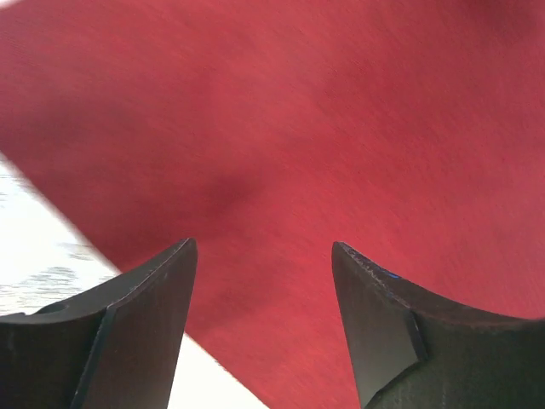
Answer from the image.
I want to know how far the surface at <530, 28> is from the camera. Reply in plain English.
The surface at <530, 28> lies at roughly 9.9 in from the camera.
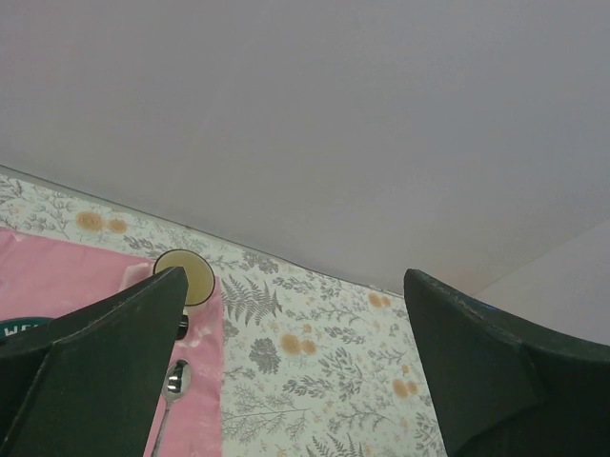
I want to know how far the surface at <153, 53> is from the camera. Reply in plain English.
The surface at <153, 53> lies at roughly 18.8 in from the camera.
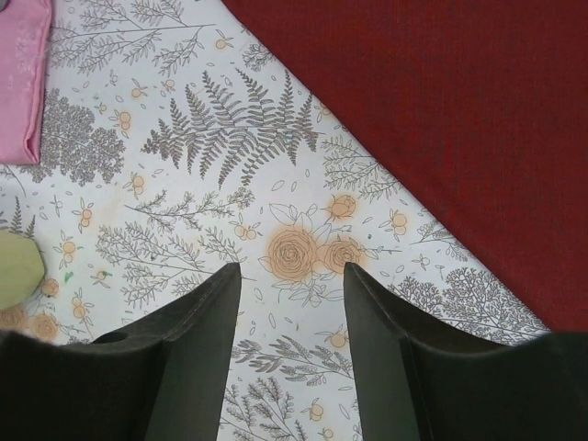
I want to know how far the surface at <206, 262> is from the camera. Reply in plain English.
The surface at <206, 262> lies at roughly 12.2 in from the camera.
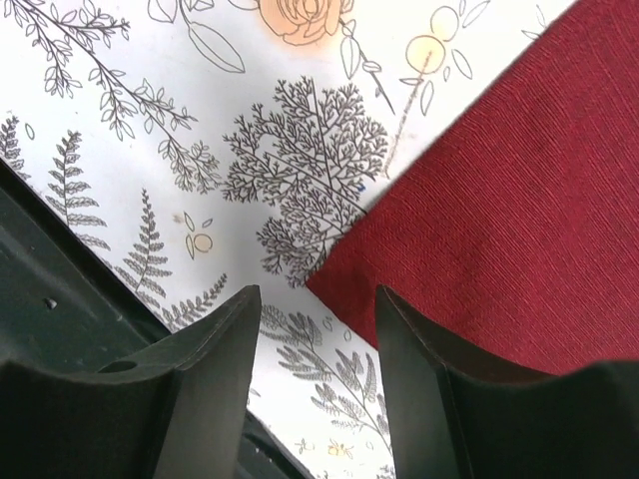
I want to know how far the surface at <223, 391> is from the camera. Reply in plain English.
The surface at <223, 391> lies at roughly 3.7 in from the camera.
